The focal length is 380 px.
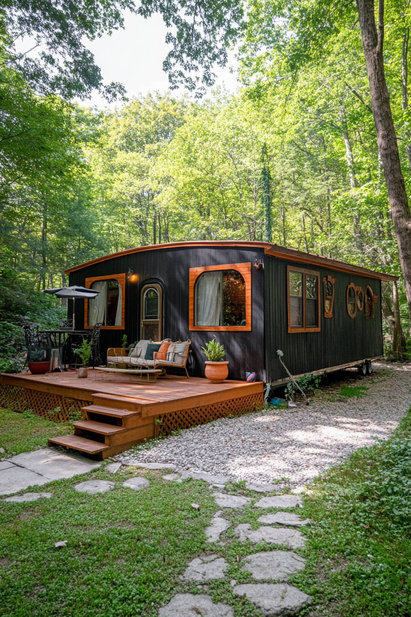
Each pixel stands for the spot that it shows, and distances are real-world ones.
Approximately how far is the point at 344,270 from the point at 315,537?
8.57 meters

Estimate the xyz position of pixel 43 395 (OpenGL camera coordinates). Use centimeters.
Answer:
(-274, -147, -645)

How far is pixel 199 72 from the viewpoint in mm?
8336

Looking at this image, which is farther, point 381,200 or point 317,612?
point 381,200

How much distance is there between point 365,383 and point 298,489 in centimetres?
742

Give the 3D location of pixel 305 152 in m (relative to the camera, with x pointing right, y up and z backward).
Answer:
(5.14, 7.99, -19.61)

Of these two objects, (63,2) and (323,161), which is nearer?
(63,2)

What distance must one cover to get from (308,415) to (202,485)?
330 cm

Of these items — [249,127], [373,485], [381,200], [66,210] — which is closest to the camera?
[373,485]

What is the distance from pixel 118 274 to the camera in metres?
8.74

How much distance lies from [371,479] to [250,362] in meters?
3.65

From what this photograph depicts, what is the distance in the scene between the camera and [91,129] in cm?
1620

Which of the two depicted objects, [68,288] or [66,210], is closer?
[68,288]

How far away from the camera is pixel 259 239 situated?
20.5 meters

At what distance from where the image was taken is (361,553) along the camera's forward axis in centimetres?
212

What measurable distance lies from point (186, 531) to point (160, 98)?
88.4 ft

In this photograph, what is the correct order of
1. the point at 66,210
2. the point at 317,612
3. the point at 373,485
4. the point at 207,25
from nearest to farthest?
the point at 317,612
the point at 373,485
the point at 207,25
the point at 66,210

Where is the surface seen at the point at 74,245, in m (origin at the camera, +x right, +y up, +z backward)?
(-5.49, 2.63, -15.97)

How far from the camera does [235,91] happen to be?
19062 millimetres

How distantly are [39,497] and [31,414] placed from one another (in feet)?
12.3

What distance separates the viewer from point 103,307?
9141 millimetres

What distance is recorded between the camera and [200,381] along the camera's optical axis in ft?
22.5

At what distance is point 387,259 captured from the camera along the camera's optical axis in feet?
47.4
